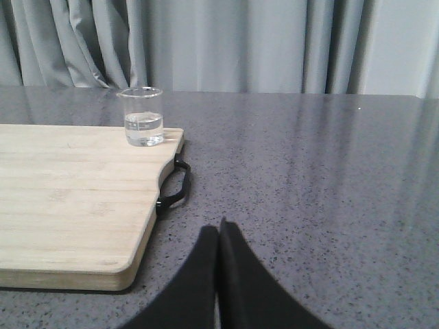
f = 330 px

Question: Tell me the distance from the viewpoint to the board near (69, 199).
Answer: around 279 mm

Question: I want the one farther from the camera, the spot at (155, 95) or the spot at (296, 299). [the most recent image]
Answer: the spot at (155, 95)

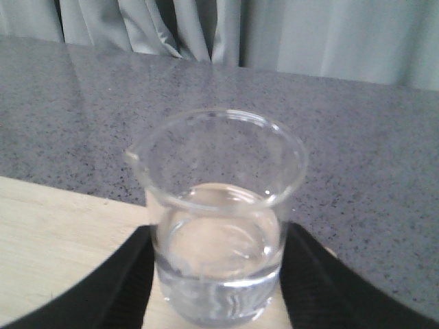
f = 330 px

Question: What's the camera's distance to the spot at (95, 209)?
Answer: around 201 mm

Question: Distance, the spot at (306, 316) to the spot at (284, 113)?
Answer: around 284 mm

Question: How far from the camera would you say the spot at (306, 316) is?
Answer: around 90 mm

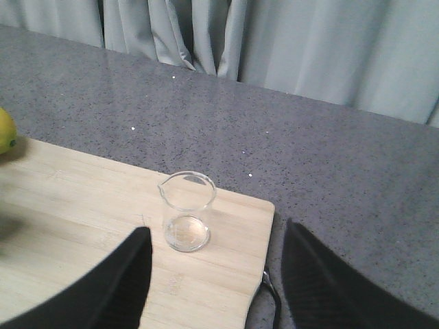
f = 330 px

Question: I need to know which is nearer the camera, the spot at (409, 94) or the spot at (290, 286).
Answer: the spot at (290, 286)

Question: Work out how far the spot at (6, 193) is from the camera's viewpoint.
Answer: around 344 mm

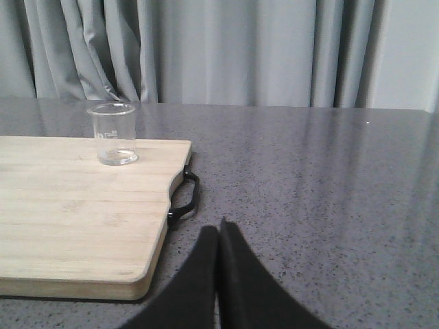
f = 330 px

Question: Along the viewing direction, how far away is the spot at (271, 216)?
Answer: around 316 mm

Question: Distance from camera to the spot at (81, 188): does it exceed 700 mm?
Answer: no

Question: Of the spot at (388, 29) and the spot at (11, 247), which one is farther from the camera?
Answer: the spot at (388, 29)

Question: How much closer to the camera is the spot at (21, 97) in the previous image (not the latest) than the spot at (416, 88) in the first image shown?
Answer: 207 mm

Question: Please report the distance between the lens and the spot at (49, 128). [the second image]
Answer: around 313 mm

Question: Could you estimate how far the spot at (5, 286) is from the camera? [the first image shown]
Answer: around 212 mm

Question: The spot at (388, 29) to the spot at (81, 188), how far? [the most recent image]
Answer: around 654 mm

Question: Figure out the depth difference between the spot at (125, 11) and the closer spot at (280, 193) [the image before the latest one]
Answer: around 212 mm

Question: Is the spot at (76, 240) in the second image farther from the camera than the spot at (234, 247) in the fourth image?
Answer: yes

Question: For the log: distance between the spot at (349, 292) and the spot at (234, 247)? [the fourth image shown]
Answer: around 170 mm

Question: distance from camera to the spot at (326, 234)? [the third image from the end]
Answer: around 215 mm

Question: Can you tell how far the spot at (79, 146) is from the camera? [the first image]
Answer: around 389 mm

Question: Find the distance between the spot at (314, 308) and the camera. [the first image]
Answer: around 203 mm

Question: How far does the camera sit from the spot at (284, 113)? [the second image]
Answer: around 357 mm

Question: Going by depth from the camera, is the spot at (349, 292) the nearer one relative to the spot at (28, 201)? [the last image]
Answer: yes

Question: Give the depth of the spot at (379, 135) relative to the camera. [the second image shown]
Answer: around 324 mm

